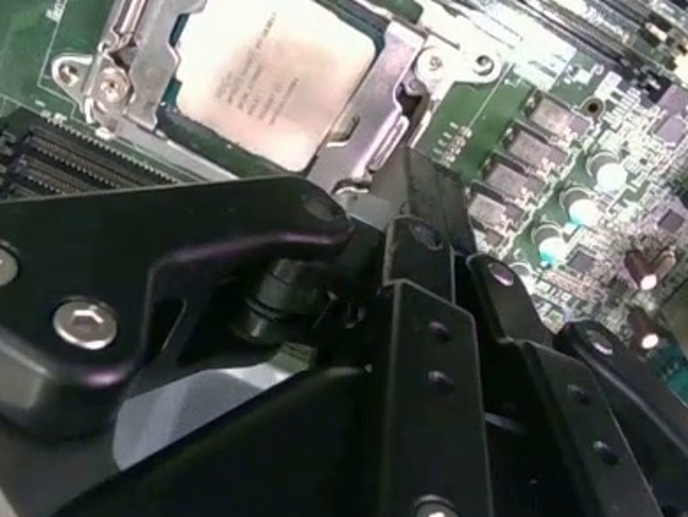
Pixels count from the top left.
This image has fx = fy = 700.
### Estimate the camera's range to the cpu near (x=270, y=69).
176 mm

### Tell which is farther away: the point at (x=149, y=472) or the metal-framed socket near (x=145, y=2).
the metal-framed socket near (x=145, y=2)

### Between the point at (x=200, y=30) and the point at (x=207, y=334), what's closest to the camera?
the point at (x=207, y=334)

